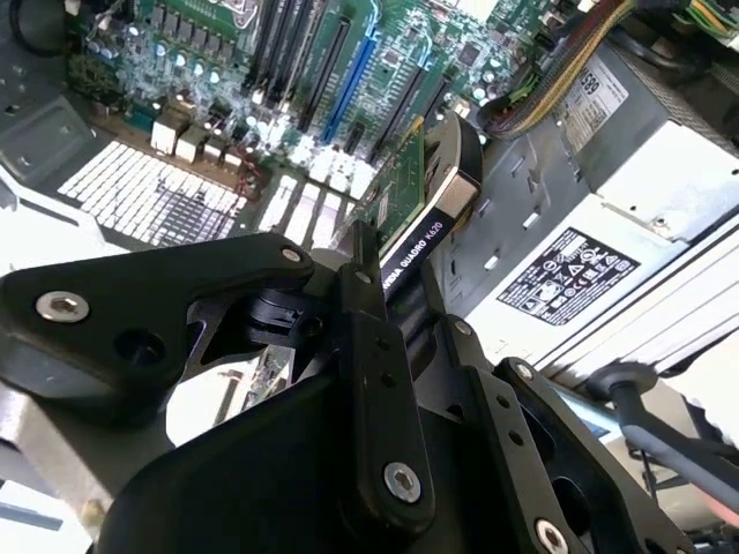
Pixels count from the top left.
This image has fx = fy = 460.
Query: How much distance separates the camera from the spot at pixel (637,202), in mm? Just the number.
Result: 227
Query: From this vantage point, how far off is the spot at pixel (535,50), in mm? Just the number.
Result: 315
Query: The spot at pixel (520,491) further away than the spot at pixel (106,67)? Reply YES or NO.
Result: NO
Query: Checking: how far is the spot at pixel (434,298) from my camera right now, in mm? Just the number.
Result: 137
